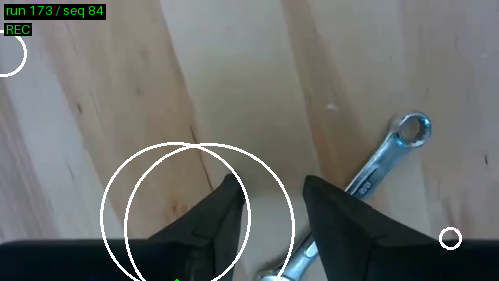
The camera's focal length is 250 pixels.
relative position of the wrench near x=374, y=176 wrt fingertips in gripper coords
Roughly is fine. 4 cm right / 1 cm up / 0 cm back.
